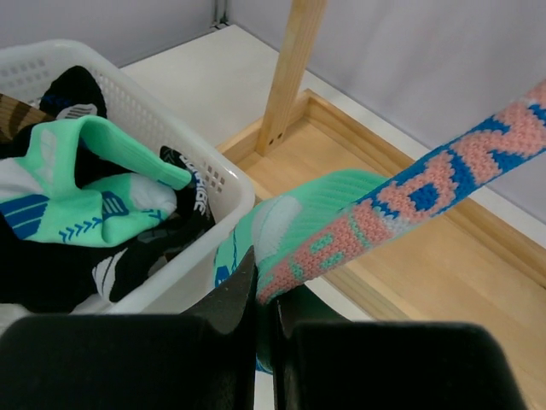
Input: Give the depth of the spot at <386, 22> relative to the camera. Reply in plain English.
Output: The spot at <386, 22> sits about 572mm away.
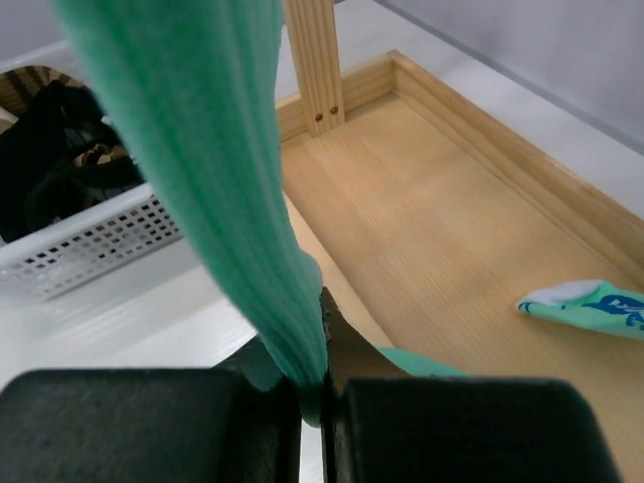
Input: Give the depth of the spot at <127, 415> relative to the camera. Reply in plain English.
Output: The spot at <127, 415> sits about 32mm away.
